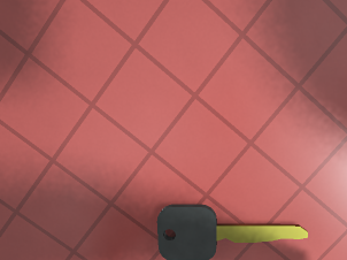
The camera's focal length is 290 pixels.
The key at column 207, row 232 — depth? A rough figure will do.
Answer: 9 centimetres
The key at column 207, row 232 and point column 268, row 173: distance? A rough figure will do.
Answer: 3 centimetres
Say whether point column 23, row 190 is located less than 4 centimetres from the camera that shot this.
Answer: no
